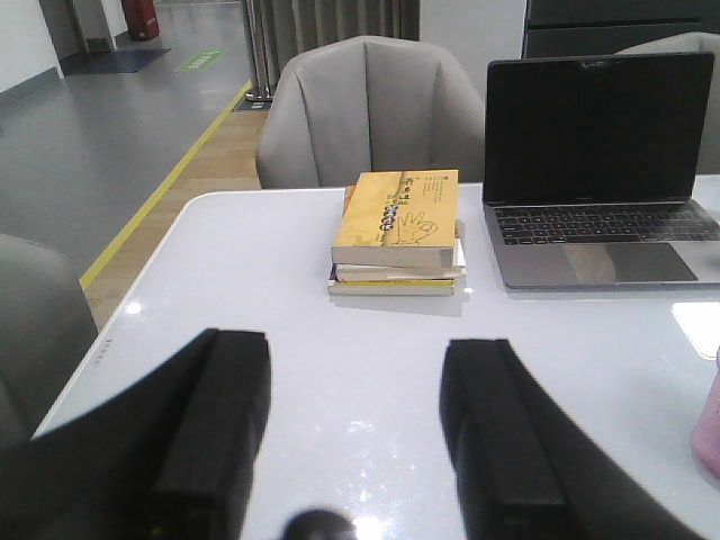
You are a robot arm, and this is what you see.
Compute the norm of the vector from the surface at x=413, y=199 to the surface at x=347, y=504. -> 16.0 in.
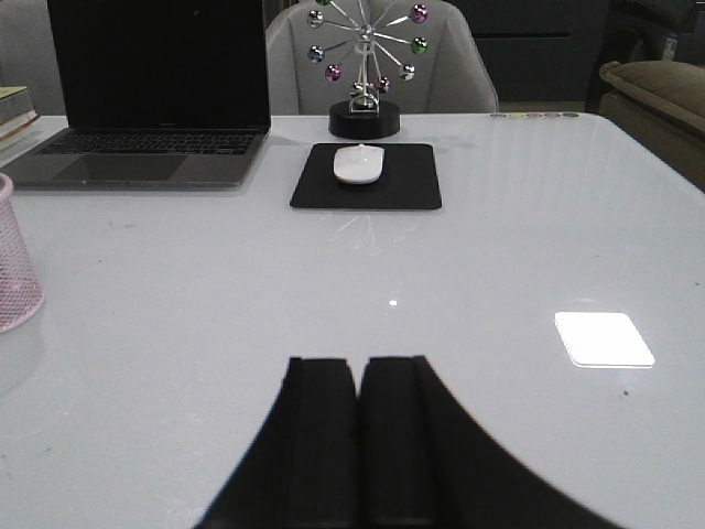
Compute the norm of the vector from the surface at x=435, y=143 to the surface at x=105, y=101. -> 18.9 in.
